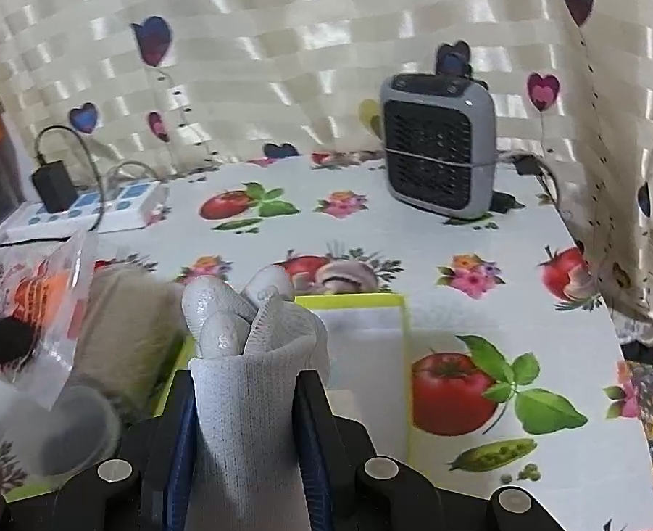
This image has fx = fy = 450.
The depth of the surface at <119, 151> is 60 centimeters.
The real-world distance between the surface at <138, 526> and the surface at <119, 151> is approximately 65 centimeters.
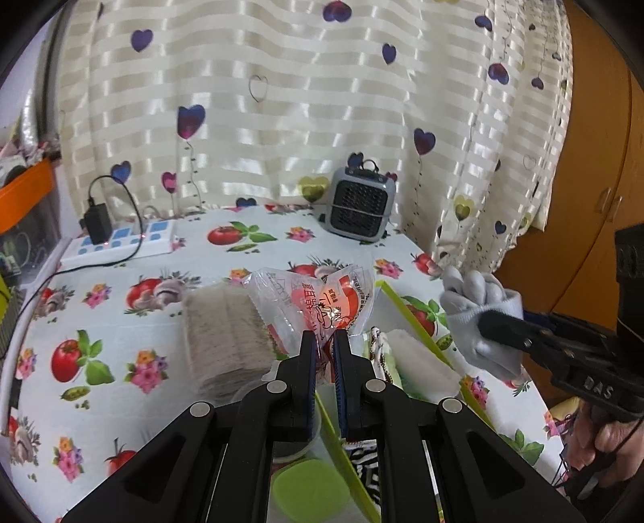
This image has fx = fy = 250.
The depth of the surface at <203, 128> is 35 centimeters.
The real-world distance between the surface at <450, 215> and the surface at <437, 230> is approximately 9 centimeters.
